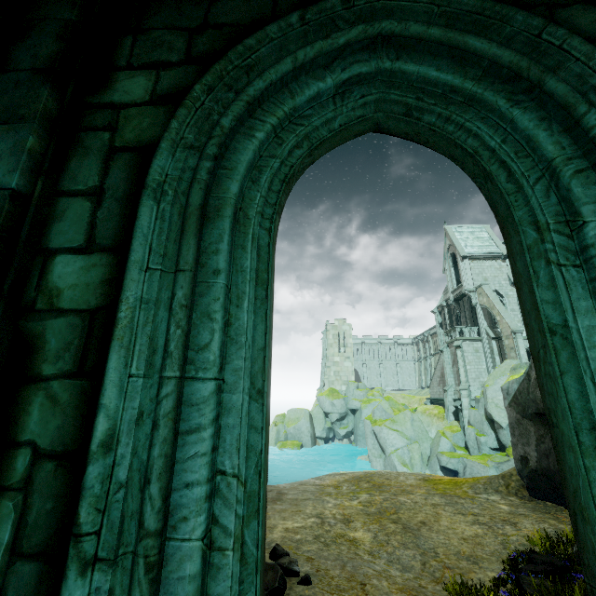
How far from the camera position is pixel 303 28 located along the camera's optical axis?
5.39ft

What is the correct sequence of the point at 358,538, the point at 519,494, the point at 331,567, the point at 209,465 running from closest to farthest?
the point at 209,465 → the point at 331,567 → the point at 358,538 → the point at 519,494

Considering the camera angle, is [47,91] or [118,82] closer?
[47,91]

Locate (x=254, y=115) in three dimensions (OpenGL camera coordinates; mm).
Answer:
(-242, 1021, -1662)

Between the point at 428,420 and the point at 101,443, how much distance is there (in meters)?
38.7

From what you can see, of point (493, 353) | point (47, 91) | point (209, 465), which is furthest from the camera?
point (493, 353)

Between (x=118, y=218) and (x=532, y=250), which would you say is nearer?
(x=118, y=218)

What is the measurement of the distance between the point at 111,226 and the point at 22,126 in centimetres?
63

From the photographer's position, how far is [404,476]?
1232cm

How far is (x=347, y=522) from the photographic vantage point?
308 inches

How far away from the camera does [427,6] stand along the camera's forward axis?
5.39ft

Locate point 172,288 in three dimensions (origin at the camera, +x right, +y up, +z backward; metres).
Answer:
(-0.52, 0.04, -1.24)

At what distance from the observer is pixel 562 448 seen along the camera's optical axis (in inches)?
50.6

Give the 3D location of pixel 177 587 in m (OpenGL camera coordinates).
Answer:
(-0.41, -0.98, -1.01)

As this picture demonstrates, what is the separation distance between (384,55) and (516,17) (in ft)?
2.15

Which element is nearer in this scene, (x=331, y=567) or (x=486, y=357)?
(x=331, y=567)

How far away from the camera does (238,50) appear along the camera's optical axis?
1556mm

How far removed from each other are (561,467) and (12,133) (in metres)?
2.82

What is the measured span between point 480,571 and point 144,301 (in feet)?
27.0

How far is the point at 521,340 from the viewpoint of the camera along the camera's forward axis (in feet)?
89.4

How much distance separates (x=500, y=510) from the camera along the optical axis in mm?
8531

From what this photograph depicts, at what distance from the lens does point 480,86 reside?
164cm

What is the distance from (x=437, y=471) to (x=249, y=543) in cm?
3297
